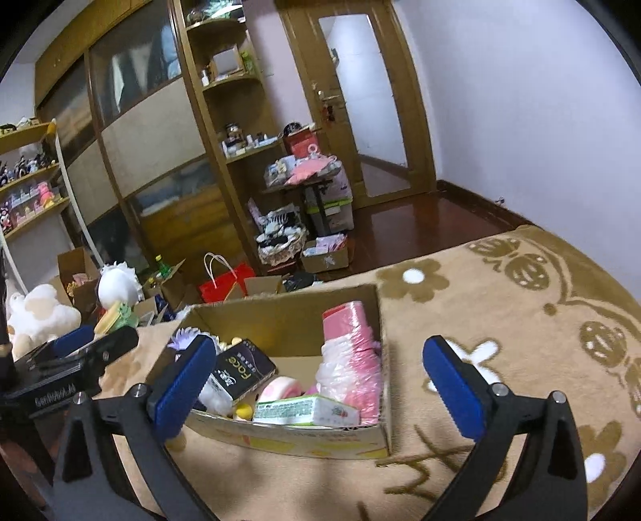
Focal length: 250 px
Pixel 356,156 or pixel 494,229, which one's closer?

pixel 494,229

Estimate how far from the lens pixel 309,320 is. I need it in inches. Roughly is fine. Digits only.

11

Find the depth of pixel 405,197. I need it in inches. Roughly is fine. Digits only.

79

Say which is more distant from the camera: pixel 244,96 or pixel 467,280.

pixel 244,96

